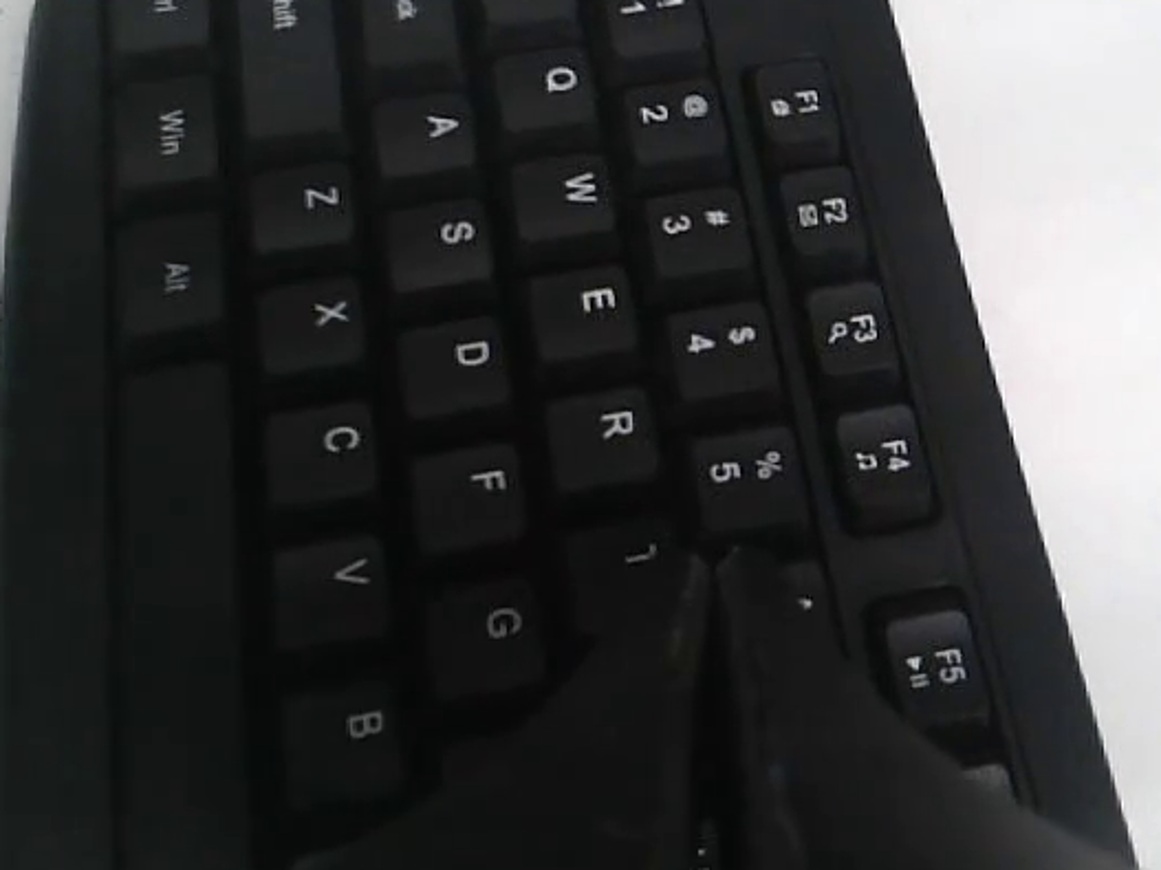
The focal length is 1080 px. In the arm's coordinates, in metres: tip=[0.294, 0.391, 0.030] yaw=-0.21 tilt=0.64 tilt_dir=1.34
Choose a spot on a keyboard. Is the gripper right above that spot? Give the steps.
Keyboard: pixel (485, 256)
Spot straight below the gripper: (701, 691)
Gap right in the picture ≈ -0.033 m
Gap up in the picture ≈ 0.060 m
Picture right, in the arm's axes = (cos(yaw), sin(yaw)) = (cos(-0.21), sin(-0.21)) = (0.978, -0.208)
Picture up, in the arm's axes = (-sin(yaw), cos(yaw)) = (0.208, 0.978)
Move = gap right × picture right + gap up × picture up = -0.033 × (0.978, -0.208) + 0.060 × (0.208, 0.978) = (-0.020, 0.066) m
Target = tip + move = (0.294, 0.391) + (-0.020, 0.066) = (0.274, 0.457) m
Length of the move = √((-0.020)² + 0.066²) = 0.069 m
Lined up (within 0.02 m)? 0.069 ≥ 0.02, so no
